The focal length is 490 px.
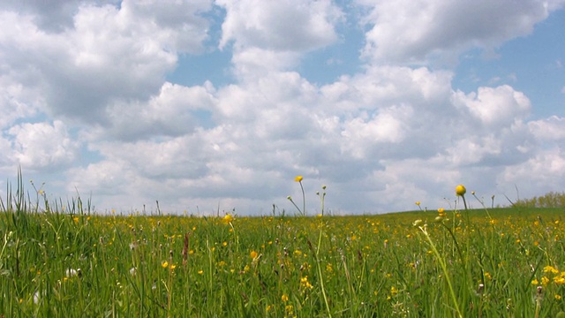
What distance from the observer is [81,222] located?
654 centimetres

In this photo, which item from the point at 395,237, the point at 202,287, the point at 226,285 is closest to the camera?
the point at 226,285

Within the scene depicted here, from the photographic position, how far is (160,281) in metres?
3.57

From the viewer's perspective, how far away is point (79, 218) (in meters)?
6.64

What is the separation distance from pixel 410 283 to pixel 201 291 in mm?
1618

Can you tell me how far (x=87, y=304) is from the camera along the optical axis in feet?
11.2

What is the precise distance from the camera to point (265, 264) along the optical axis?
484cm

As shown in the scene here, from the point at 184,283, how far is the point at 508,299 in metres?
2.41

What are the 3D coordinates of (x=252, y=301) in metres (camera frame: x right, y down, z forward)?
(-0.20, 0.95, 3.27)

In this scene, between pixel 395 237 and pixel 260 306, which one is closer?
pixel 260 306

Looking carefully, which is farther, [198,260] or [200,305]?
[198,260]

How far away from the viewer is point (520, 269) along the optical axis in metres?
4.60

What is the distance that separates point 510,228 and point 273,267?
813 centimetres

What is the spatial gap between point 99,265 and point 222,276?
1.74m

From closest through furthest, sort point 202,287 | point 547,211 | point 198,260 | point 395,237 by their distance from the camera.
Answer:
point 202,287 → point 198,260 → point 395,237 → point 547,211

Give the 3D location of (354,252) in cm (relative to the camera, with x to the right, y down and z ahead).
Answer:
(80, 103, 546)

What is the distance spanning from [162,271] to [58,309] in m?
1.16

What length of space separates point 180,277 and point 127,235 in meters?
3.01

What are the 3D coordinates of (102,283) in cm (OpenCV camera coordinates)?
(-139, 96, 380)

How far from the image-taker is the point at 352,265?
4285 millimetres

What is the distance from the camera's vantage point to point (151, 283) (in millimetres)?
3588

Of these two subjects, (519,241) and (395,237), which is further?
(395,237)

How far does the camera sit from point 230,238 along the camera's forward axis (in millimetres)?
7367
